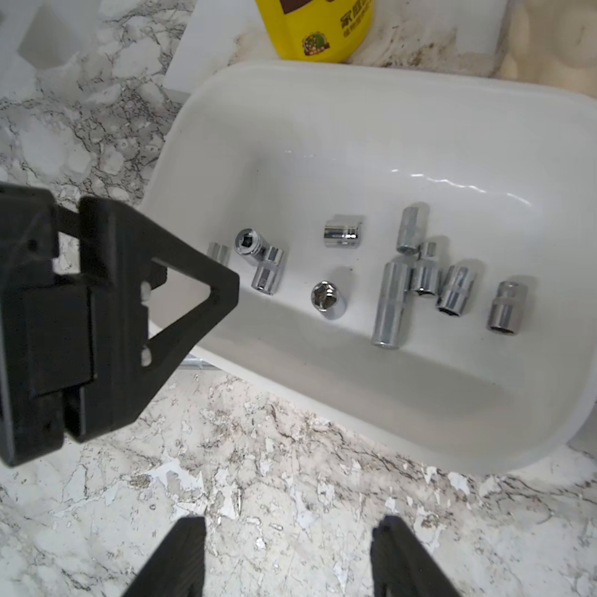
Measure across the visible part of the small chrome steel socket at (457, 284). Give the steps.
Real size ≈ 2.7 cm
Opposite edges: (448, 314), (464, 266)
Size in the image = sqrt((464 - 448)^2 + (314 - 266)^2) = 51 px
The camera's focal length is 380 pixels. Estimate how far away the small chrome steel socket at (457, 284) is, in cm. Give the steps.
Distance = focal length * real size / size in the image = 380 * 2.7 / 51 = 20.1 cm
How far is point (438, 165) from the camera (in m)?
0.226
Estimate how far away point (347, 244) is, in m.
0.249
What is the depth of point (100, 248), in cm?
10.7
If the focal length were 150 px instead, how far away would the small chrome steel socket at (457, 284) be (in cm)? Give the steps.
Distance = focal length * real size / size in the image = 150 * 2.7 / 51 = 7.9 cm
